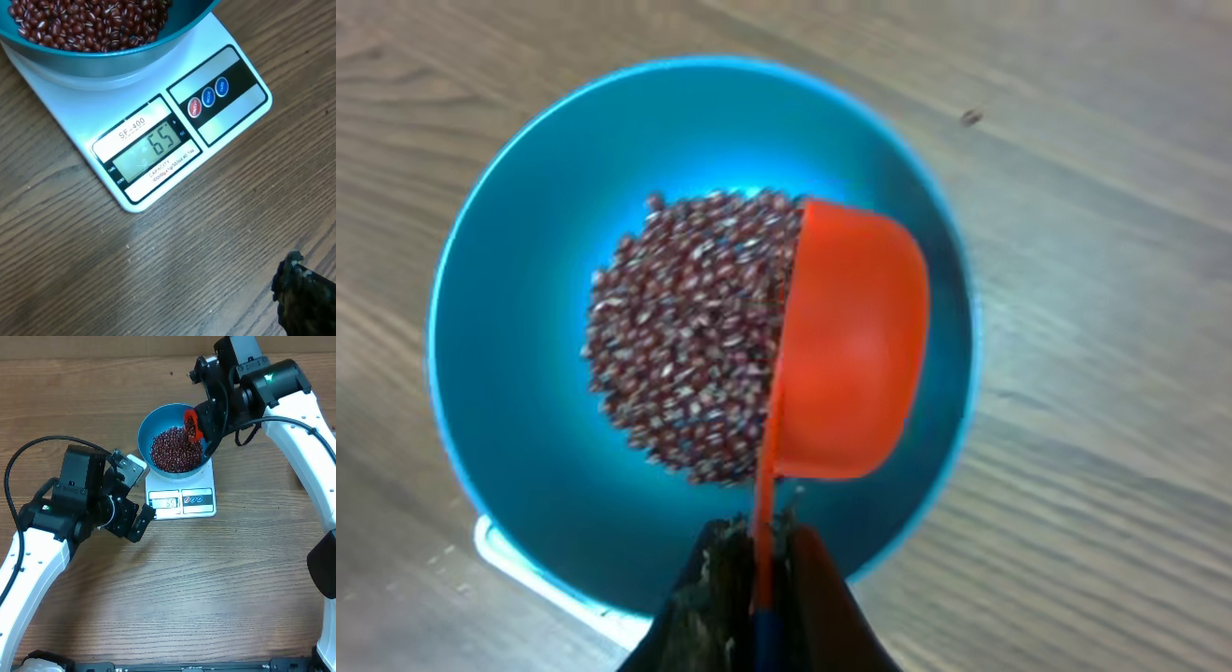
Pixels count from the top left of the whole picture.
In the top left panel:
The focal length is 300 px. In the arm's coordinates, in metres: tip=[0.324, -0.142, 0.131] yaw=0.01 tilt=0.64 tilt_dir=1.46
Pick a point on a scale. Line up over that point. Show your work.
Scale: at (158, 95)
Where the gripper would land: (119, 244)
Error right in the image ~ 0.026 m
Error up in the image ~ 0.111 m
Image right, in the arm's axes = (cos(yaw), sin(yaw)) = (cos(0.01), sin(0.01)) = (1.000, 0.010)
Image up, in the arm's axes = (-sin(yaw), cos(yaw)) = (-0.010, 1.000)
Move = error right * image right + error up * image up = 0.026 * (1.000, 0.010) + 0.111 * (-0.010, 1.000) = (0.025, 0.111) m
New position = tip + move = (0.324, -0.142) + (0.025, 0.111) = (0.349, -0.031) m
Distance to move = sqrt(0.025**2 + 0.111**2) = 0.114 m
Lined up already (within 0.02 m)? 0.114 >= 0.02, so no
